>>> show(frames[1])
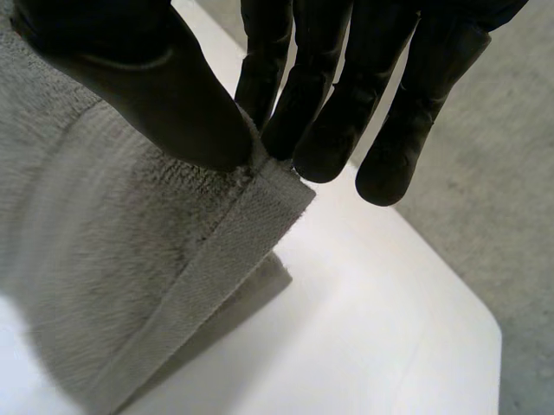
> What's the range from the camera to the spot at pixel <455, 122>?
57.1 centimetres
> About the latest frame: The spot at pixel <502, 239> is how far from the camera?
57.3 centimetres
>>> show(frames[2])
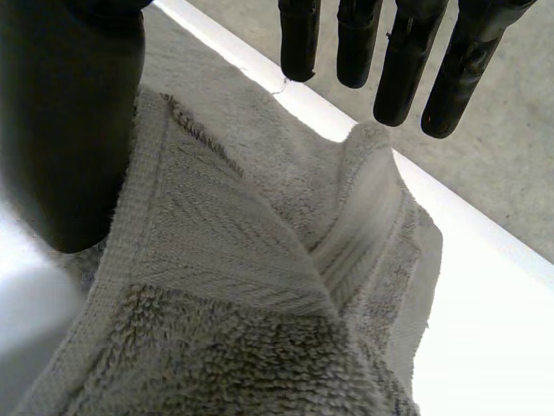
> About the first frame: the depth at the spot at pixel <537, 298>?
56.4 centimetres
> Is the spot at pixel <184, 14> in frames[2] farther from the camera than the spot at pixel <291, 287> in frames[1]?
yes
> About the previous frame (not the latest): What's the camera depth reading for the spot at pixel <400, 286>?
49.7 centimetres
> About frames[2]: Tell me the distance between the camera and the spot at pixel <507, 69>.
54.1 centimetres
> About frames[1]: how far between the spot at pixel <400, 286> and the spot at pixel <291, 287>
19.9 centimetres
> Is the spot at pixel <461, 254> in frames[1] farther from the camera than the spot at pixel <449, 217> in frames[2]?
yes
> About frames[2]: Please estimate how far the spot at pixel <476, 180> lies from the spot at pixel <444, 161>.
5.5 centimetres
